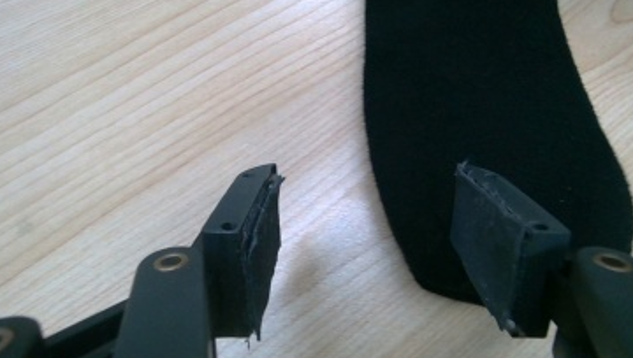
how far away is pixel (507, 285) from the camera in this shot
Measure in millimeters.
Around 73 millimeters
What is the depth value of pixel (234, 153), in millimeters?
Around 149 millimeters
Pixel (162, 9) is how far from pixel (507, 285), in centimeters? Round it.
Around 19 centimeters
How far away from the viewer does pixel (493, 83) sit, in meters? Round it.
Around 0.14 meters
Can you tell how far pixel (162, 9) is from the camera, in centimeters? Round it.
Around 19 centimeters
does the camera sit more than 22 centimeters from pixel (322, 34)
No
